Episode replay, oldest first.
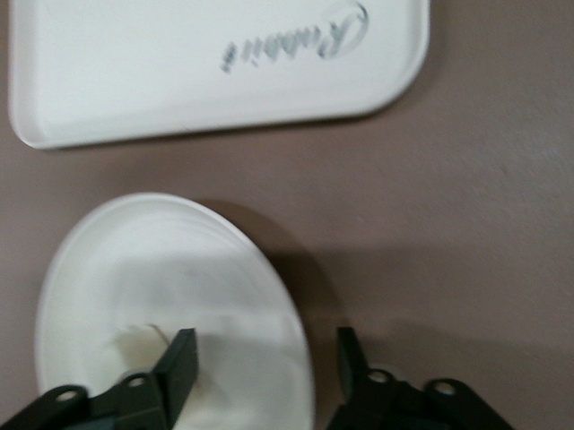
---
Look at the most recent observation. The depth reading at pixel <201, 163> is two hundred ten millimetres.
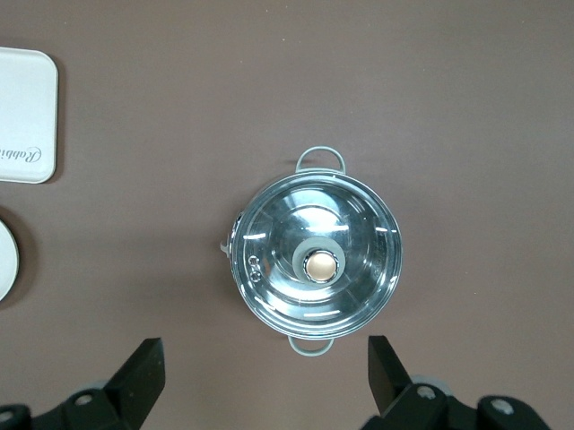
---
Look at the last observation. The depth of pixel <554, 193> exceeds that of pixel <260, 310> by one hundred sixteen millimetres.
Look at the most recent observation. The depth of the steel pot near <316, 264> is four hundred forty-two millimetres.
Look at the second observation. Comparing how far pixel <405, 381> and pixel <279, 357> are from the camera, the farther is pixel <279, 357>.
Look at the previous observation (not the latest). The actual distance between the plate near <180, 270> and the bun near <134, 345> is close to fifty-five millimetres.
